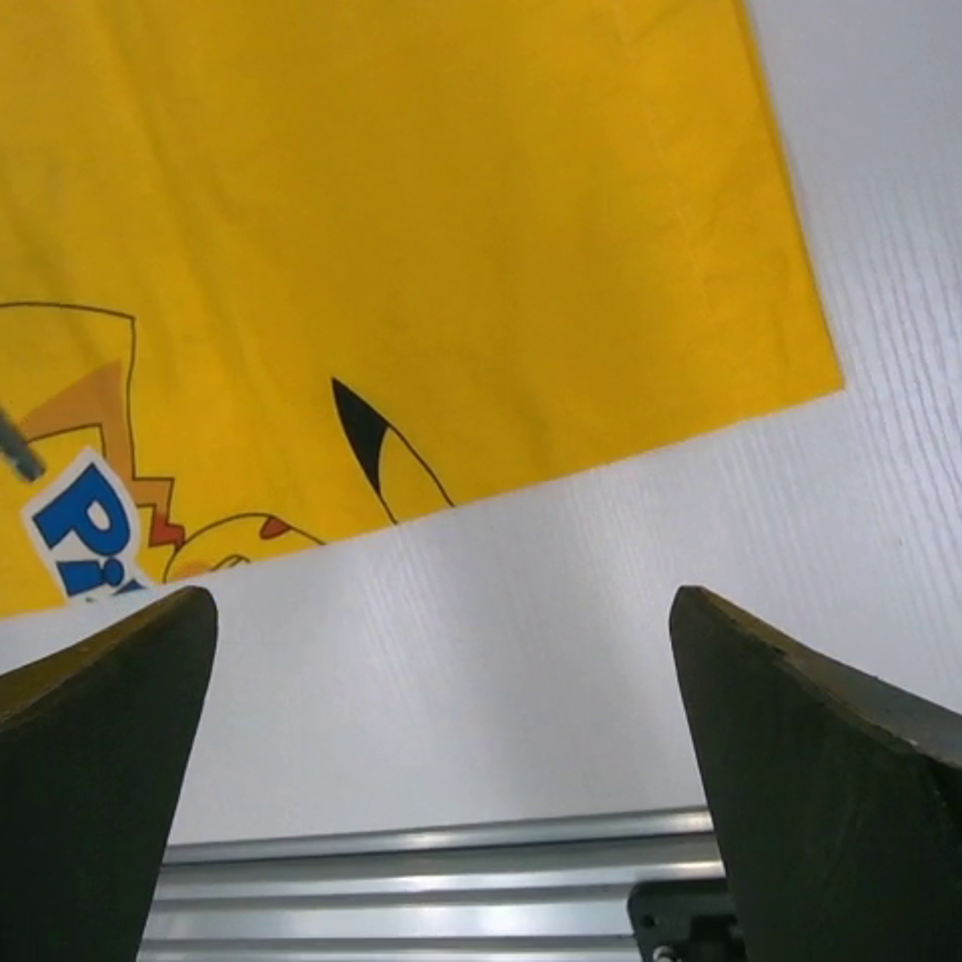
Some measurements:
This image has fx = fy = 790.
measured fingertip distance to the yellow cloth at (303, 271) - 272 mm
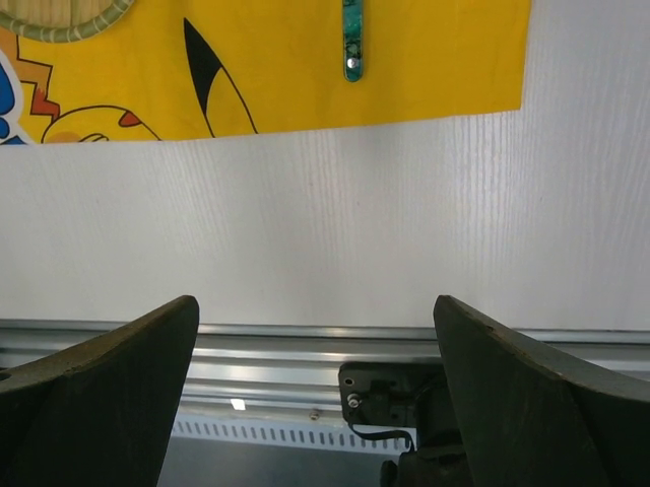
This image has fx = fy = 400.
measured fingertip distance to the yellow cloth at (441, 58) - 189 mm
